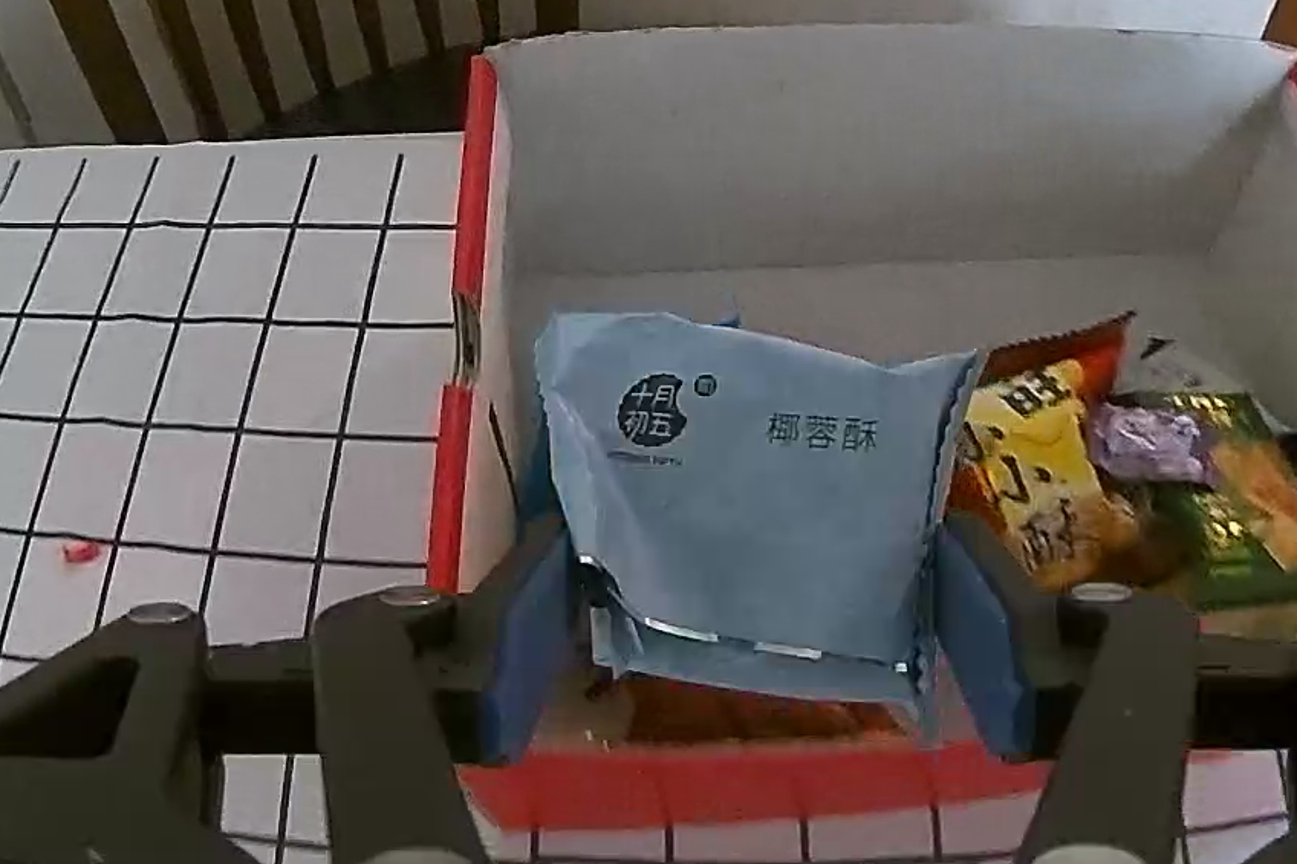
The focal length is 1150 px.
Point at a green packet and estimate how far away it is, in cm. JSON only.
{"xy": [1254, 542], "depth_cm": 29.3}
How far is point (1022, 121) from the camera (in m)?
0.39
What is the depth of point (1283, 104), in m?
0.38
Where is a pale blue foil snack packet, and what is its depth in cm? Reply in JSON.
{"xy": [753, 487], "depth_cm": 15.4}
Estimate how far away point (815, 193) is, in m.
0.40
